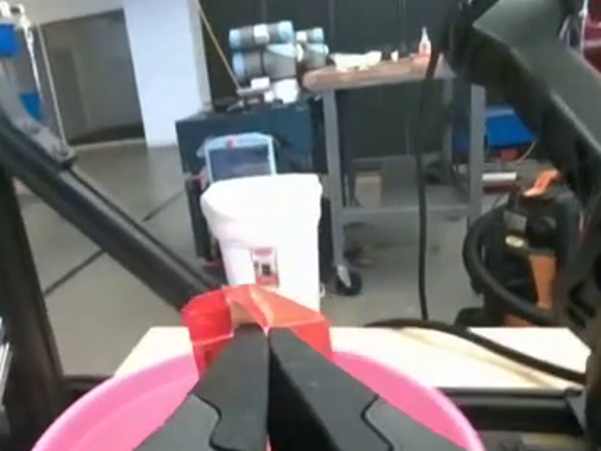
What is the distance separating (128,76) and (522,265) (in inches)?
133.53

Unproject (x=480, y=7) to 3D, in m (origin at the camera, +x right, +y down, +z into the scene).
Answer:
(0.122, -0.151, 0.407)

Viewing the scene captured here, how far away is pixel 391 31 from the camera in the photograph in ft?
11.865

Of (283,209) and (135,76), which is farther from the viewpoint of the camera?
(135,76)

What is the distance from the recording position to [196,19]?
4049 millimetres

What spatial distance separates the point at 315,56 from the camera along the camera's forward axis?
2.374 metres

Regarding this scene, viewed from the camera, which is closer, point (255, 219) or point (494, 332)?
point (494, 332)

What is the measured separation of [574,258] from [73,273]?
3.034 meters

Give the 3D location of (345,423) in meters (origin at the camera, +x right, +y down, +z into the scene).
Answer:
(0.005, 0.024, 0.068)

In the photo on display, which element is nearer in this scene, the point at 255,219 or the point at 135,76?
the point at 255,219

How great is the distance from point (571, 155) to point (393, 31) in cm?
352.3

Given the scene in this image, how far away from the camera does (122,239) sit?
0.943 feet

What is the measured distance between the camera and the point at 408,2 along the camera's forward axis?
359.7 cm

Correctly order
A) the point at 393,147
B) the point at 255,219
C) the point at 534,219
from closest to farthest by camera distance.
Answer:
the point at 534,219, the point at 255,219, the point at 393,147

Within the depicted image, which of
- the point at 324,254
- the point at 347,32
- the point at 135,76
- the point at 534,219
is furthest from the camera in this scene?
the point at 135,76

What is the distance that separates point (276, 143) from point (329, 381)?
2190mm

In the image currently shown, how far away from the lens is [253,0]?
12.214 feet

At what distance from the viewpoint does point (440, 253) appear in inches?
102.27

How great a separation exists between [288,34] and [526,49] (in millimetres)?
1988

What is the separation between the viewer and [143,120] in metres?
4.189

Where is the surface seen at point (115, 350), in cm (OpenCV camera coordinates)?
(-73.8, 50.0, 206.5)

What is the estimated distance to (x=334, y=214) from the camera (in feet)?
7.689

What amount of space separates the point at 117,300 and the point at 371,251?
4.255 feet
